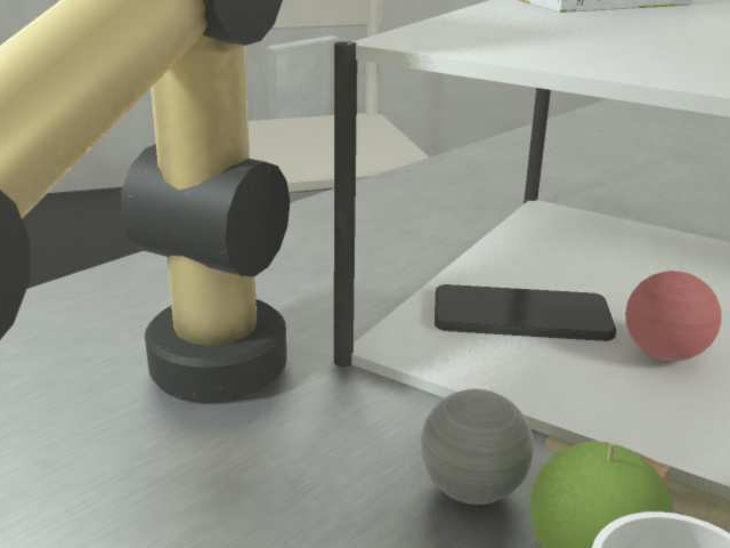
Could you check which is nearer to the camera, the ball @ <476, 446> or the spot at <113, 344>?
The ball @ <476, 446>, by the look of it.

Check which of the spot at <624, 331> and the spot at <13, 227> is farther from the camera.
I'd go with the spot at <624, 331>.

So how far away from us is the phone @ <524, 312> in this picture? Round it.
Maybe 67 cm.

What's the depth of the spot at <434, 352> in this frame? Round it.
Looks like 63 cm.

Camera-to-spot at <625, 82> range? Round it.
Roughly 45 cm.

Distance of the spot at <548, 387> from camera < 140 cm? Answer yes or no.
Yes

